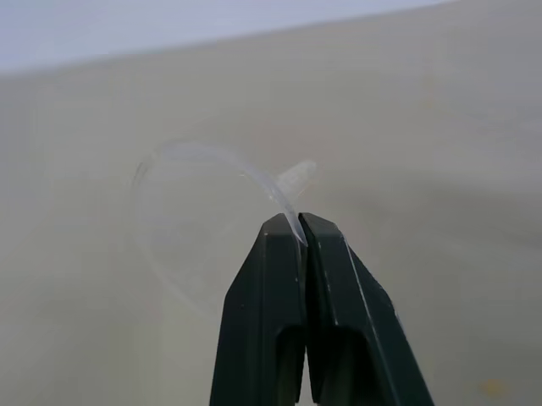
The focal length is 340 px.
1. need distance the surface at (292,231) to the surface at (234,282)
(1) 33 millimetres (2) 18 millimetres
2
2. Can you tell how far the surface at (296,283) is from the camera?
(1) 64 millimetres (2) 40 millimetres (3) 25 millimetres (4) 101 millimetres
1
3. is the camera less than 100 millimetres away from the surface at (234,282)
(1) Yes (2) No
1
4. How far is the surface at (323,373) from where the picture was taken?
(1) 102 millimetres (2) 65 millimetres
2
